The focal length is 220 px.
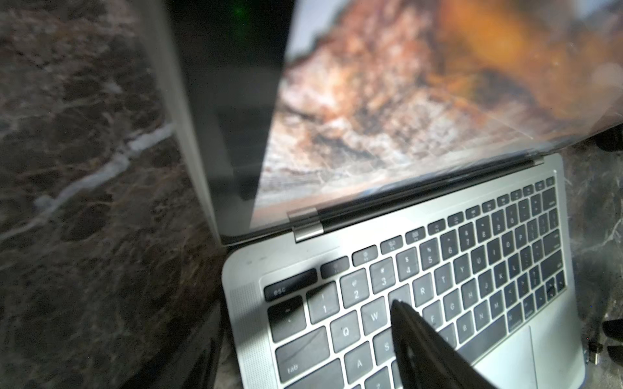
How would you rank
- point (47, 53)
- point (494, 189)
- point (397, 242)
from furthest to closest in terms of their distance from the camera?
1. point (494, 189)
2. point (397, 242)
3. point (47, 53)

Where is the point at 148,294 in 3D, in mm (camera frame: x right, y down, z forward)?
(-63, 40, 87)

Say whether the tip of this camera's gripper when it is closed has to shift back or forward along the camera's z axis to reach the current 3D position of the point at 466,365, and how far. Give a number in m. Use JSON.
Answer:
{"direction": "back", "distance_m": 0.033}

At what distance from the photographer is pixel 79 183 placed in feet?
0.262

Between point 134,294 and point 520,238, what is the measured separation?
0.854ft

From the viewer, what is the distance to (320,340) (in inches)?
4.11

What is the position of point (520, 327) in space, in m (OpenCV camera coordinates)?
(0.174, 0.106, 0.177)

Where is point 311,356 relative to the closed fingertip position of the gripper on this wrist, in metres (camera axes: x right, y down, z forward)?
(0.003, 0.024, 0.007)

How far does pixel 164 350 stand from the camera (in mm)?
89

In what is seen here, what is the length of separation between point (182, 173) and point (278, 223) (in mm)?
46

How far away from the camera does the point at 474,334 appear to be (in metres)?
0.155

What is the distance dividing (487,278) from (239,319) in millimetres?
174

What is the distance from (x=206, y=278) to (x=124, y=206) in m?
0.042

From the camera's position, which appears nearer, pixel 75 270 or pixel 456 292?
pixel 75 270

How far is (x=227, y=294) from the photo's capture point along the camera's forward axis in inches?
3.66

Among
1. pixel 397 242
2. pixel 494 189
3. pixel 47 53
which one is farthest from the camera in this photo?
pixel 494 189

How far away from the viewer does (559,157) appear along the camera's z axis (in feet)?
0.677

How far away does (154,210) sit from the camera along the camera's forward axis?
8.9 cm

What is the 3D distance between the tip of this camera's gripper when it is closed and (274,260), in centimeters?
2.5

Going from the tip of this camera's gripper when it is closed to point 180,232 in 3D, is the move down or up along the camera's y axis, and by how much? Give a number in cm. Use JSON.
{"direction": "up", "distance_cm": 3.3}

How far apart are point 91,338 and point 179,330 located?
0.029 metres

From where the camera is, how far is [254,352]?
9.5cm

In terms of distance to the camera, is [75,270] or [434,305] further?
[434,305]

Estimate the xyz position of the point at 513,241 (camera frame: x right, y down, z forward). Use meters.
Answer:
(0.166, 0.039, 0.174)

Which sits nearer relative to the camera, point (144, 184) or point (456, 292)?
point (144, 184)

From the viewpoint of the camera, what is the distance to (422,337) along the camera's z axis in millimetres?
73

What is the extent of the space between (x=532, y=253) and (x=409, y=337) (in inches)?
7.46
